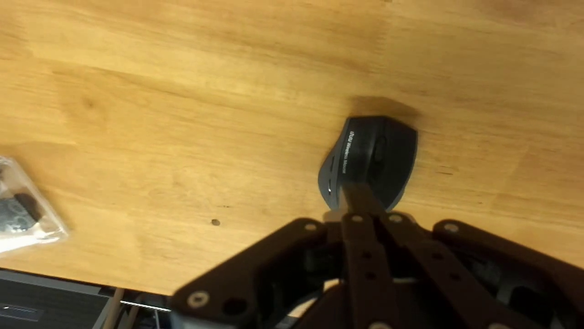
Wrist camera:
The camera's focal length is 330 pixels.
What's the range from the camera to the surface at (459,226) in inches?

Around 4.7 inches

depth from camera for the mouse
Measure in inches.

Around 9.0 inches

